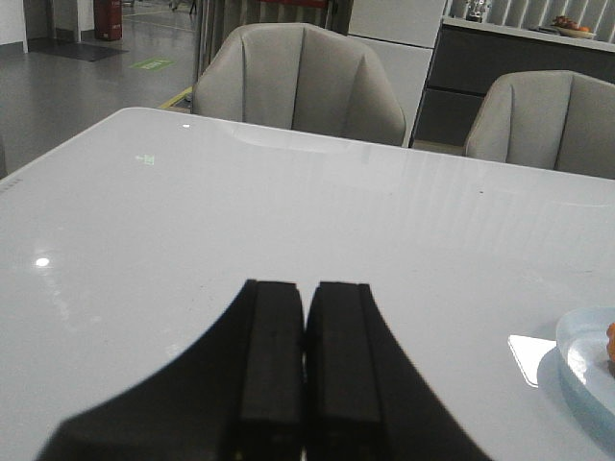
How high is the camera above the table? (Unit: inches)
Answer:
9.9 inches.
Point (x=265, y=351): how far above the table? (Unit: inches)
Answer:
7.5 inches.
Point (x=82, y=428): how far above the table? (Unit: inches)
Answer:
7.7 inches.
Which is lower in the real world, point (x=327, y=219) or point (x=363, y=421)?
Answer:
Point (x=327, y=219).
